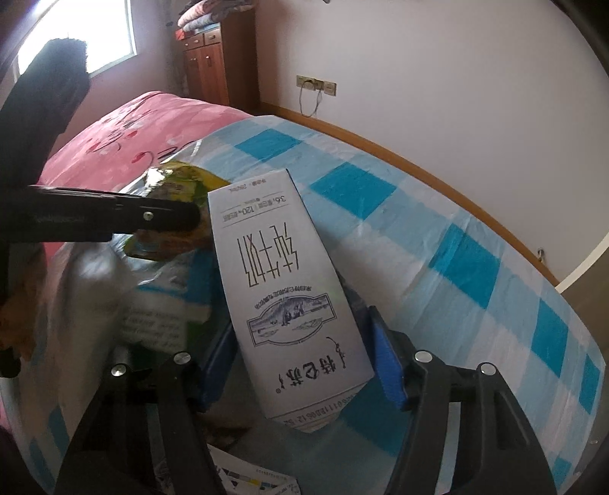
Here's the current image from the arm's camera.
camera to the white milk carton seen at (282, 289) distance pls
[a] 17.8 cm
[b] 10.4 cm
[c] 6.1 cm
[b]
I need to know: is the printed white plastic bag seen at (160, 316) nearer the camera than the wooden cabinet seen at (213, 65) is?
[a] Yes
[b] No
[a]
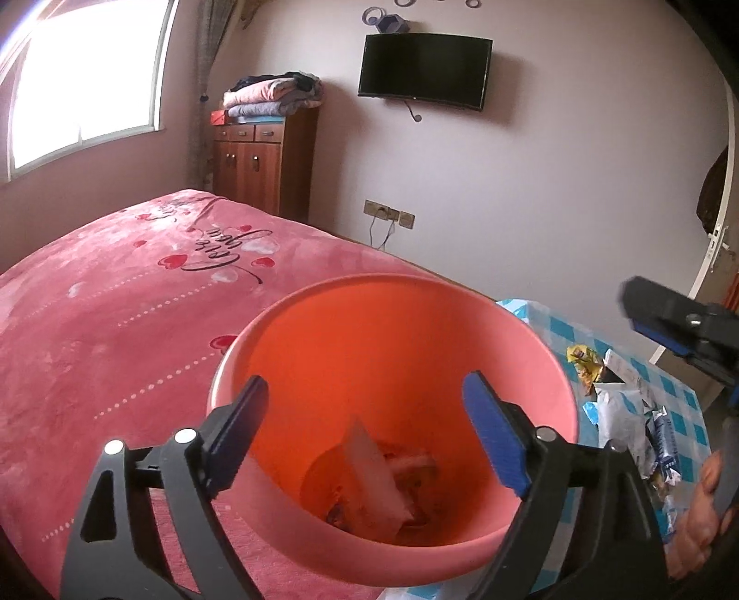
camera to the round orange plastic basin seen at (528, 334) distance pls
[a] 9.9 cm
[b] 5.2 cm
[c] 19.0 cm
[c]
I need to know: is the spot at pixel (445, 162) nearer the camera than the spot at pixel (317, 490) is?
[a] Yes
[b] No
[b]
